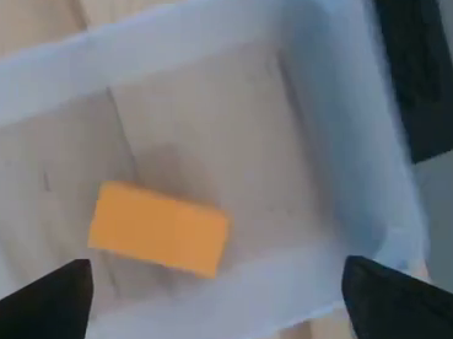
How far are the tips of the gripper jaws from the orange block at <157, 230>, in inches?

Approx. 3in.

